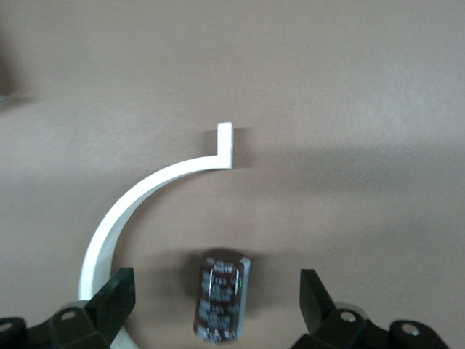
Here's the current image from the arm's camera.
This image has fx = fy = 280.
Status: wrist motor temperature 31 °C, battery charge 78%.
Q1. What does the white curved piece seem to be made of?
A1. It seems to be made of plastic.

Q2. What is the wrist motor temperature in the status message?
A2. 31 °C

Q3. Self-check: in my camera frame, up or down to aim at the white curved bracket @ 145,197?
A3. Up

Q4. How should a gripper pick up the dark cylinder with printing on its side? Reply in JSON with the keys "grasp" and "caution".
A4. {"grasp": "close the fingers gently around the sides of the cylinder", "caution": "avoid crushing the casing, and treat it as possibly charged"}

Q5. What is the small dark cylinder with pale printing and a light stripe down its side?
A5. It looks like an electrolytic capacitor.

